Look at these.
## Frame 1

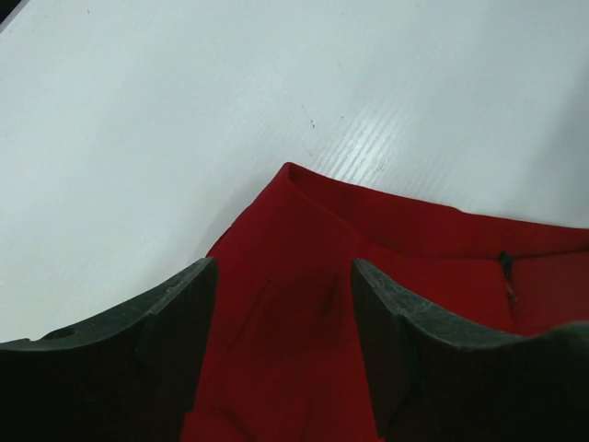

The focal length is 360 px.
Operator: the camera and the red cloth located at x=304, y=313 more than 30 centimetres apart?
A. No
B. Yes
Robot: A
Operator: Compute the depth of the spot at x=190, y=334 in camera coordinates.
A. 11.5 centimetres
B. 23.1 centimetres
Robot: A
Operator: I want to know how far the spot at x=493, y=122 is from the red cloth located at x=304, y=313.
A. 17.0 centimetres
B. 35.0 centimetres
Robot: A
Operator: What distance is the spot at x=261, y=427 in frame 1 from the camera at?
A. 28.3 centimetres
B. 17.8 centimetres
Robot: B
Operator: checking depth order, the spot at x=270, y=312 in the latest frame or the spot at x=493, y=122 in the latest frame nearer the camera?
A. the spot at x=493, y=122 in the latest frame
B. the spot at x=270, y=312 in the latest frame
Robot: B
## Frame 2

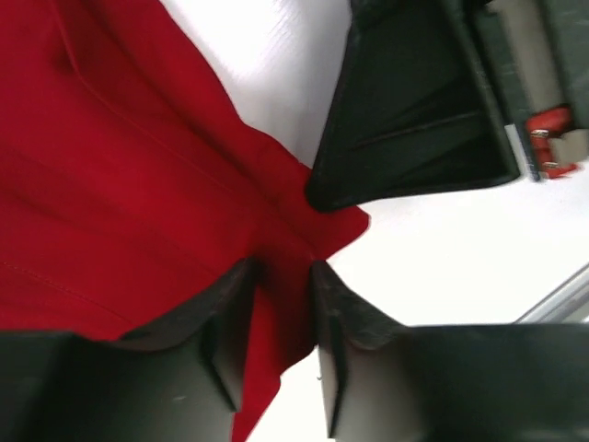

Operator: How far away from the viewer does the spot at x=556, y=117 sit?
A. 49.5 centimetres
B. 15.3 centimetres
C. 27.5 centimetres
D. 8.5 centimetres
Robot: D
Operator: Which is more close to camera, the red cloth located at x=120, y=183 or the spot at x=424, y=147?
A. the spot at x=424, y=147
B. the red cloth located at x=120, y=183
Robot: A
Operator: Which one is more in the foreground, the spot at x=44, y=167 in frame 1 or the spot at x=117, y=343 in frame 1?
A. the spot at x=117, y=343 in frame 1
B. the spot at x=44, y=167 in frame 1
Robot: A
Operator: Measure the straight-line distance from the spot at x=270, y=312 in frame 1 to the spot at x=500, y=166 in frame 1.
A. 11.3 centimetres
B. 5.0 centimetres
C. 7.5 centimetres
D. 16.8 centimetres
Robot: D
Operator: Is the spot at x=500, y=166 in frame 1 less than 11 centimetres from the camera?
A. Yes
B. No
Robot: B
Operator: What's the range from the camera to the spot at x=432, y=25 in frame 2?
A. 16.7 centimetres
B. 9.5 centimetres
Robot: B
